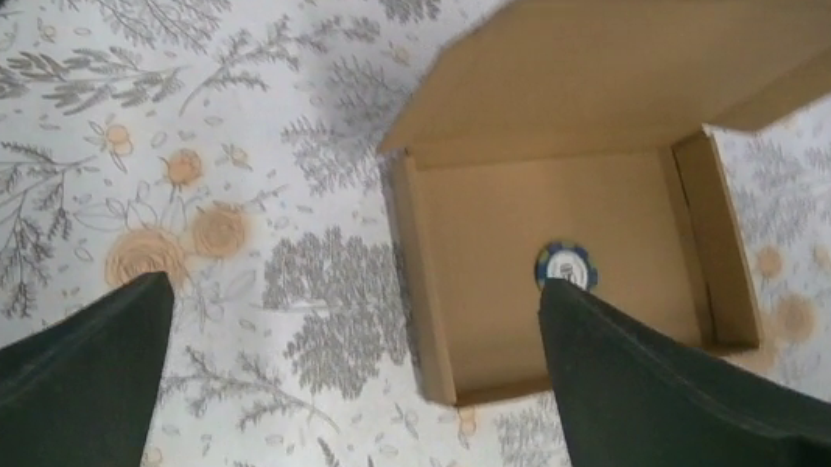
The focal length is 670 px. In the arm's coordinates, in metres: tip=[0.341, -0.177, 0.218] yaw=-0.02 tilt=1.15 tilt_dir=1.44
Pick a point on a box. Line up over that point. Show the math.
Box: at (551, 139)
Spot straight below the gripper: (261, 344)
Offset right in the picture ~ 0.156 m
Offset up in the picture ~ 0.116 m
Picture right, in the arm's axes = (cos(yaw), sin(yaw)) = (cos(-0.02), sin(-0.02)) = (1.000, -0.020)
Picture up, in the arm's axes = (-sin(yaw), cos(yaw)) = (0.020, 1.000)
Move = offset right * picture right + offset up * picture up = 0.156 * (1.000, -0.020) + 0.116 * (0.020, 1.000) = (0.158, 0.113) m
Target = tip + move = (0.341, -0.177) + (0.158, 0.113) = (0.499, -0.064) m
Length of the move = sqrt(0.158**2 + 0.113**2) = 0.194 m
Already lined up (within 0.02 m)? 0.194 >= 0.02, so no
